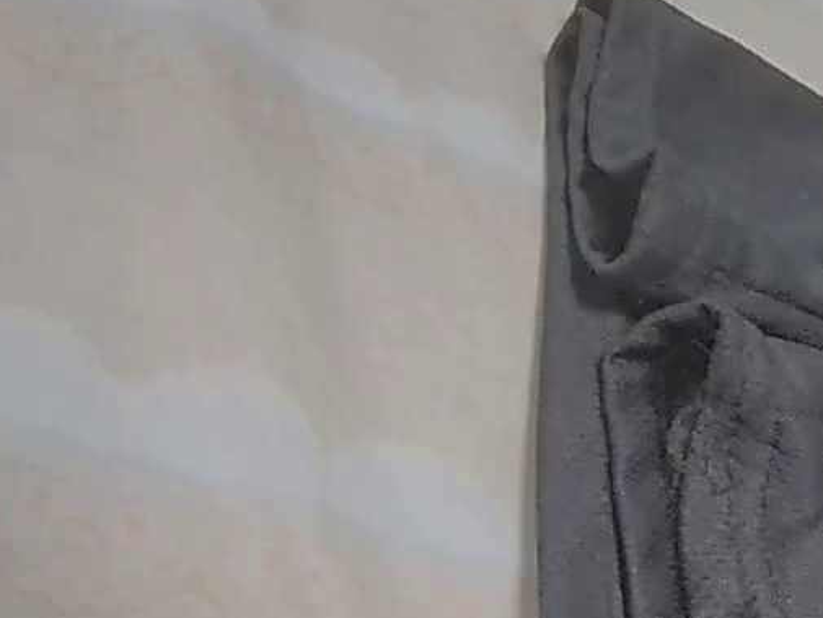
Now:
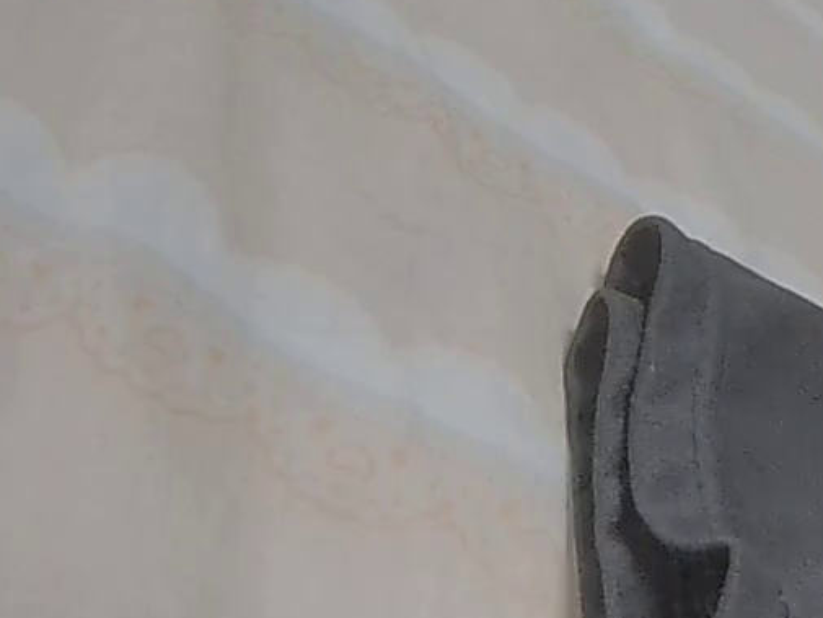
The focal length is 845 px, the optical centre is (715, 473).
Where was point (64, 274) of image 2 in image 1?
[146, 45]
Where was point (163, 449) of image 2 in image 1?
[250, 161]
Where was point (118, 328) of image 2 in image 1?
[197, 81]
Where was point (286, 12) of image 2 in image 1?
out of view
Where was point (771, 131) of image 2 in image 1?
out of view
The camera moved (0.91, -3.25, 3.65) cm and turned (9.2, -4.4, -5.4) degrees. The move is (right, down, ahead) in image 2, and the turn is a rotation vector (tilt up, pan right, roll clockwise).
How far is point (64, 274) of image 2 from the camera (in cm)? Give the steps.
In image 1: (146, 45)
Lens distortion: too large to triangulate
Depth by eye ≈ 9.5 cm
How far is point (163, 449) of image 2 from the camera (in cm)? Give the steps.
In image 1: (250, 161)
Lens distortion: too large to triangulate
Depth by eye ≈ 9.4 cm
